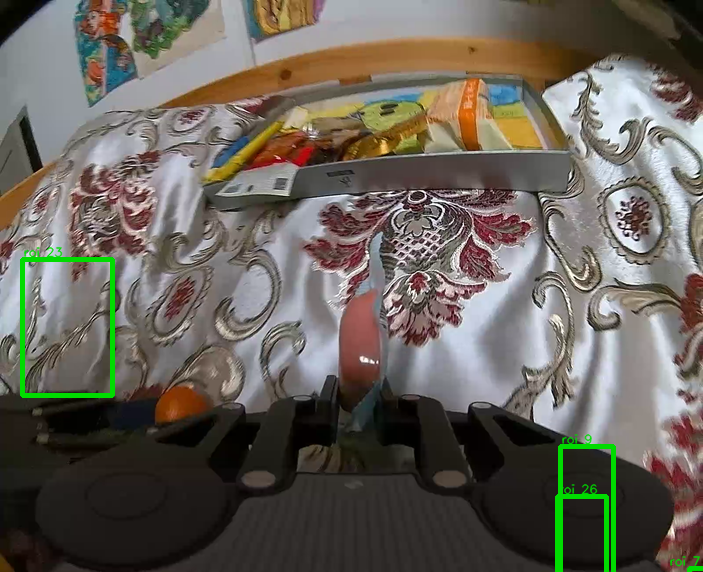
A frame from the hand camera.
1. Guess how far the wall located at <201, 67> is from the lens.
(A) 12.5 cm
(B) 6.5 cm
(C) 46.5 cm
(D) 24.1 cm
(C)
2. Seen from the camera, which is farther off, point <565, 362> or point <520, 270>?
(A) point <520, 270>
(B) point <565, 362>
(A)
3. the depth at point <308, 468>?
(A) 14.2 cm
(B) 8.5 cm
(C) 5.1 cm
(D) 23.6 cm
(A)
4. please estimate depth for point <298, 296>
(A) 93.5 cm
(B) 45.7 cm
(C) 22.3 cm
(C)
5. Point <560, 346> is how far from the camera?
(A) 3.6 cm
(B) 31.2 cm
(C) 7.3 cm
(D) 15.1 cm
(D)
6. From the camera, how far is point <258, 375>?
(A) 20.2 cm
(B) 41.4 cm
(A)
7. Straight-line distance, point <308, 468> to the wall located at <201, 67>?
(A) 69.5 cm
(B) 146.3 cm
(A)
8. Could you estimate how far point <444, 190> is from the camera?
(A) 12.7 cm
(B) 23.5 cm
(B)
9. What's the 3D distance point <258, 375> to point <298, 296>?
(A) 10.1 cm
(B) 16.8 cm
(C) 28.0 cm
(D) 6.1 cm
(D)
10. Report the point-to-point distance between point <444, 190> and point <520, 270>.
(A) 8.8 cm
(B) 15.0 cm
(A)
